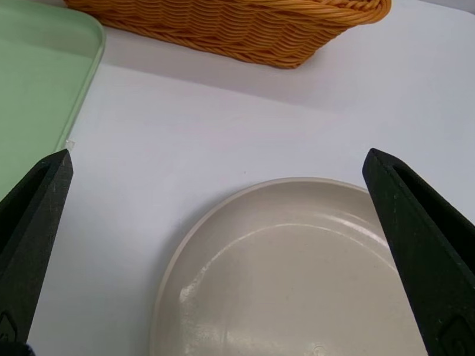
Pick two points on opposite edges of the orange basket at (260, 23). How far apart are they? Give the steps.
Actual size ≈ 24.0 cm
Edge pixels: (93, 15), (384, 15)
Size in pixels = 384 - 93 = 291 px
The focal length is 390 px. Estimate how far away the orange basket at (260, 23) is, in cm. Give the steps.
Distance = focal length · actual size / size in pixels = 390 · 24.0 / 291 = 32.2 cm
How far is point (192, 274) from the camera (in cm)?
23.0
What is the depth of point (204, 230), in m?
0.233
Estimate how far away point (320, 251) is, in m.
0.257
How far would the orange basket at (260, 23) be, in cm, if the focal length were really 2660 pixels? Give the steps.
Distance = focal length · actual size / size in pixels = 2660 · 24.0 / 291 = 219.4 cm
